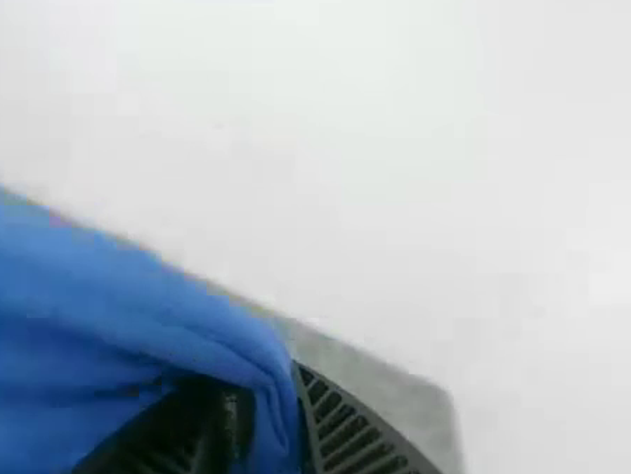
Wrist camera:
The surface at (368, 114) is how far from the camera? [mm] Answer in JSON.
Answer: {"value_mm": 530}
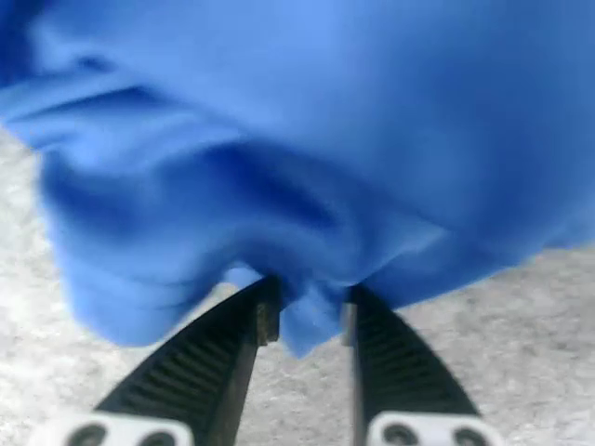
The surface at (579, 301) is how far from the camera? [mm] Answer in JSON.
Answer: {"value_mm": 107}
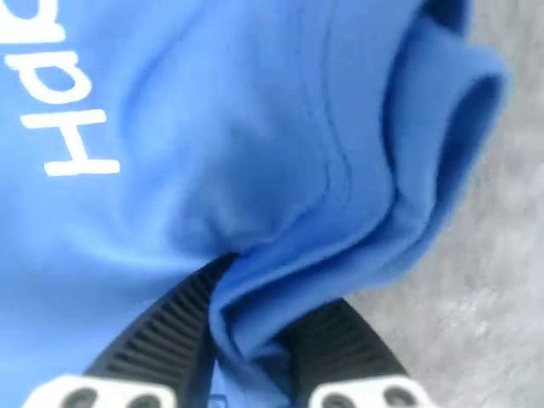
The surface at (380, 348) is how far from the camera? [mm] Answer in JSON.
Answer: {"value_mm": 88}
